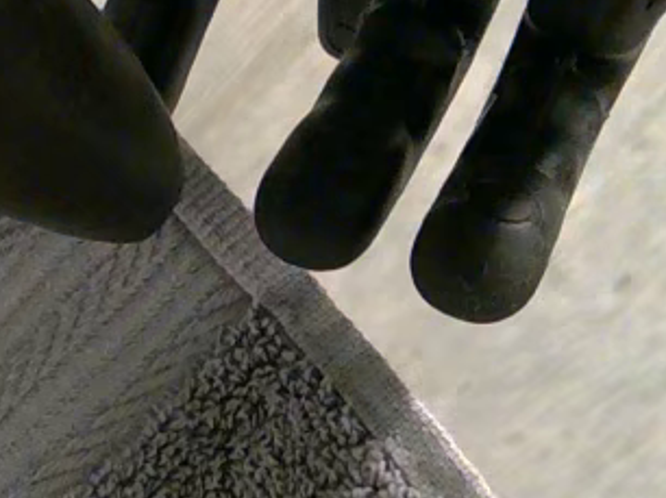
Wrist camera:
(1) I'd like the distance from the camera to the surface at (514,418). Give it in inches. Use a full sentence.
Solution: Looking through the camera, the surface at (514,418) is about 28.4 inches away.
(2) Can you tell how far the surface at (664,151) is from the camera? Give it in inches. Use a full sentence.
Solution: Measured from the camera, the surface at (664,151) is 29.2 inches away.
(3) In this picture, how far from the camera is the surface at (379,327)? Give it in inches. Use a full sentence.
Solution: The surface at (379,327) lies at roughly 28.9 inches from the camera.
(4) distance camera the surface at (584,486)
Give it in inches. Tell me briefly.
Solution: The camera depth at the surface at (584,486) is 28.1 inches.
(5) Let me know the depth of the surface at (562,355). Give it in inches. Tell me briefly.
Solution: The camera depth at the surface at (562,355) is 28.6 inches.
(6) Where along the depth axis is the surface at (582,246), counting from the camera? Give it in inches. Use a full sentence.
Solution: The surface at (582,246) has a depth from the camera of 29.0 inches.
(7) How far from the camera would you say the surface at (251,25) is? Give it in inches. Use a full sentence.
Solution: The distance from the camera to the surface at (251,25) is 30.2 inches.
